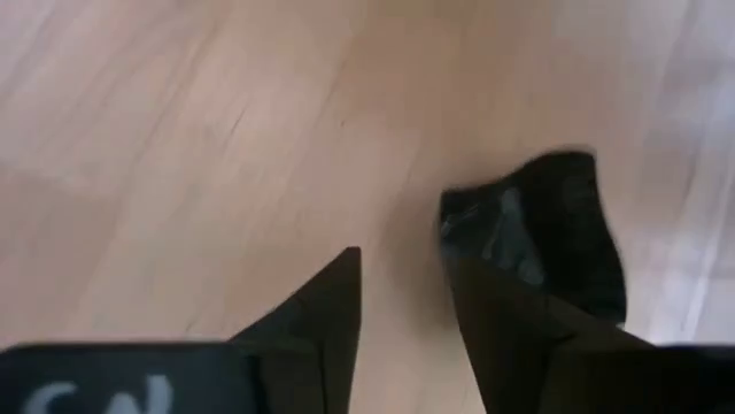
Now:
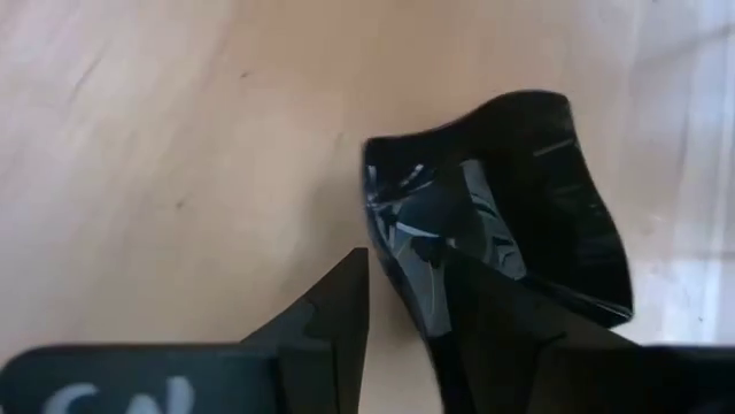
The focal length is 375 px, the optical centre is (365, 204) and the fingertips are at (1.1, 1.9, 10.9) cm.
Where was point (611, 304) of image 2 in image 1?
[606, 306]
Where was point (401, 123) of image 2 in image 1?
[461, 167]
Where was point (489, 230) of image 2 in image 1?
[523, 257]
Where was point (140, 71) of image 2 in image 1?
[273, 118]
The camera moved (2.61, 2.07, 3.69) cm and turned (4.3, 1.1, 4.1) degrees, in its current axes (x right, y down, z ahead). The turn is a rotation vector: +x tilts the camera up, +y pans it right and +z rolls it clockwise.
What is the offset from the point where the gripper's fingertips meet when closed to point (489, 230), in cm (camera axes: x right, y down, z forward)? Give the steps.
In image 1: (523, 257)
Lens distortion: small
Without the rotation = (523, 257) rotated by (-4.3, -1.1, -4.1) degrees = (521, 274)
Shift in y = 274 − 230 = 44 px
Pixels from centre = 274 − 204 = 70 px
Depth = (focal length × move down − pixels from centre × move ahead) ÷ shift = (375 × 2.07 − 70 × 3.69) ÷ 44 = (776.25 − 258.3) ÷ 44 = 517.95 ÷ 44 = 11.8 cm
Right of the camera = (x − centre x) × depth ÷ focal length = (489 − 365) × 11.8 ÷ 375 = 3.9 cm
Down from the camera = (y − centre y) × depth ÷ focal length = (230 − 204) × 11.8 ÷ 375 = 0.8 cm
Offset = (right, down, depth) − fingertips = (3.9, 0.8, 11.8) − (1.1, 1.9, 10.9) = (2.8, -1.1, 0.9) cm
Would the fingertips close on that exact spot? maybe
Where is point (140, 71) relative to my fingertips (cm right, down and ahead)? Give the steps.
In image 1: (273, 118)
Lens distortion: small
Without the rotation = (273, 118) rotated by (-4.3, -1.1, -4.1) degrees = (262, 154)
Shift in x = 262 − 140 = 122 px
Pixels from centre = 262 − 365 = -103 px
Depth = (focal length × move right − pixels from centre × move ahead) ÷ shift = (375 × 2.61 − (-103) × 3.69) ÷ 122 = (978.75 − (-380.07)) ÷ 122 = 1358.82 ÷ 122 = 11.1 cm
Right of the camera = (x − centre x) × depth ÷ focal length = (140 − 365) × 11.1 ÷ 375 = -6.7 cm
Down from the camera = (y − centre y) × depth ÷ focal length = (71 − 204) × 11.1 ÷ 375 = -3.9 cm
Offset = (right, down, depth) − fingertips = (-6.7, -3.9, 11.1) − (1.1, 1.9, 10.9) = (-7.8, -5.8, 0.2) cm
Would the fingertips close on that exact spot? no
